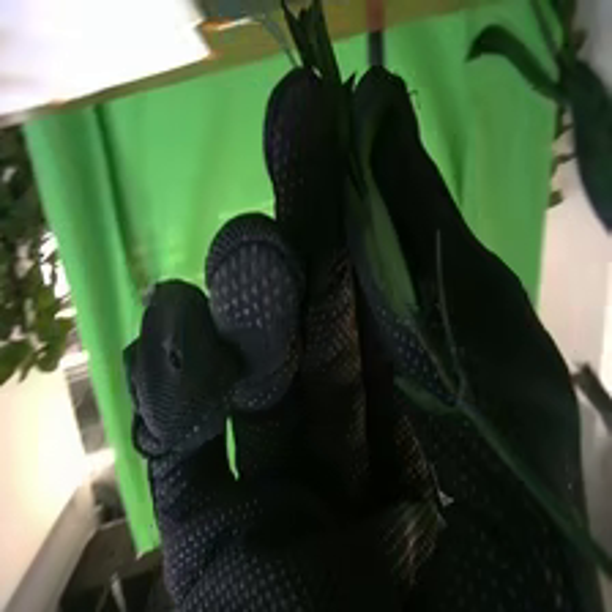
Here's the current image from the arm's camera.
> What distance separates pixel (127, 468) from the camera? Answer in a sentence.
It's roughly 1.32 m from the lens.
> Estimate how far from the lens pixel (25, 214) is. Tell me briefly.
Close to 2.36 m.
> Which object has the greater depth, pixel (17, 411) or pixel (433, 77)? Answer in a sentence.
Pixel (17, 411) is further.
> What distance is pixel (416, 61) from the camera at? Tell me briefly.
1.17 m or so.
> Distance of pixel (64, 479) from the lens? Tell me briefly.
3.03 m or so.
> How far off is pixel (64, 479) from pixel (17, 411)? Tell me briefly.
Somewhere around 0.62 m.
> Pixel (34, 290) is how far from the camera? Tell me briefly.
Approximately 2.45 m.
